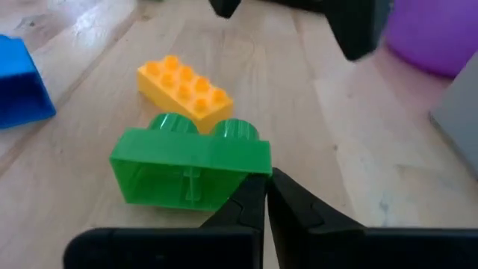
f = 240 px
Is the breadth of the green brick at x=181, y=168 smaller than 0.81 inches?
no
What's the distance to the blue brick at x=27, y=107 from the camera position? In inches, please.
5.4 inches
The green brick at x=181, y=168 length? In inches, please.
2.5 inches
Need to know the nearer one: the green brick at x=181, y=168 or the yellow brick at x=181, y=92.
the green brick
